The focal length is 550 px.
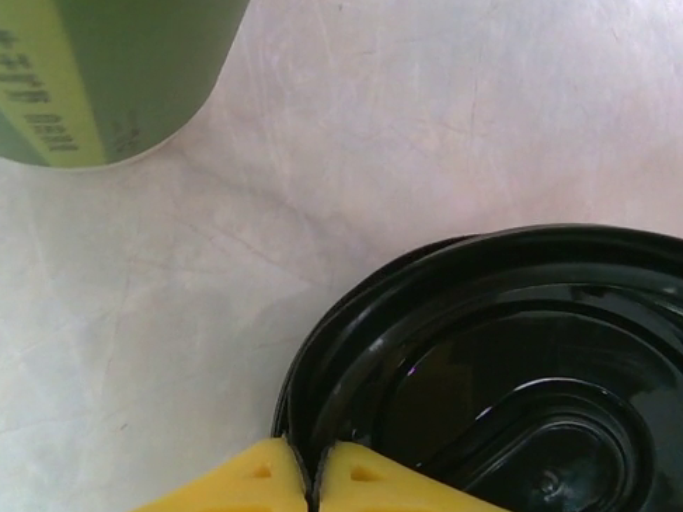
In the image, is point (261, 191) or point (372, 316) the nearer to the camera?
point (372, 316)

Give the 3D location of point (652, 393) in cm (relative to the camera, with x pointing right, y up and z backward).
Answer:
(5.8, -2.6, -10.6)

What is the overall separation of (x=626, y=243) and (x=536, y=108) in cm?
8.7

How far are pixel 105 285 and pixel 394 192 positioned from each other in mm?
74

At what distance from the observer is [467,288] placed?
85 mm

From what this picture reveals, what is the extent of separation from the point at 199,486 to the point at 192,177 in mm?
76

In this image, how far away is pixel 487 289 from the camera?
0.087 meters

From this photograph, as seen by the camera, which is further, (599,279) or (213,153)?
(213,153)

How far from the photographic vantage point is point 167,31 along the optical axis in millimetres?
63

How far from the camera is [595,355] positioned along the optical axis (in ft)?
0.330

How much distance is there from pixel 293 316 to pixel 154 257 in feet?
0.115

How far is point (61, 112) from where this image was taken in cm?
7.4

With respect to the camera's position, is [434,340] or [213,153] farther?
[213,153]

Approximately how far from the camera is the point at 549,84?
16.4cm

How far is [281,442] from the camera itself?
88 millimetres

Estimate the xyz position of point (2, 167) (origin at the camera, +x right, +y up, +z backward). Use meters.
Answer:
(-0.074, 0.019, -0.116)

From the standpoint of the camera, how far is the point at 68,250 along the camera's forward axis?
11.8 cm
